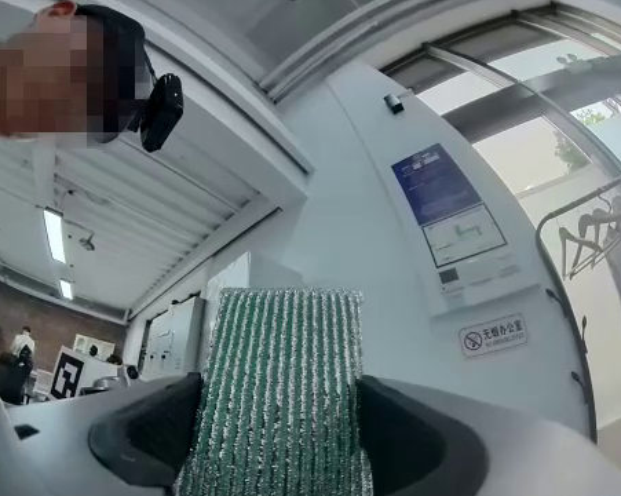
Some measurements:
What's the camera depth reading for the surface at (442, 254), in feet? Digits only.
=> 2.6
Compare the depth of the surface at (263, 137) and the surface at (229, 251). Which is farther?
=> surface at (229, 251)
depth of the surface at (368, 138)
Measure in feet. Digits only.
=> 4.7
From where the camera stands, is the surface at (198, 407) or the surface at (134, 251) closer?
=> surface at (198, 407)
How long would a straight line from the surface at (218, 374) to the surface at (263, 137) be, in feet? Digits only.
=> 5.2
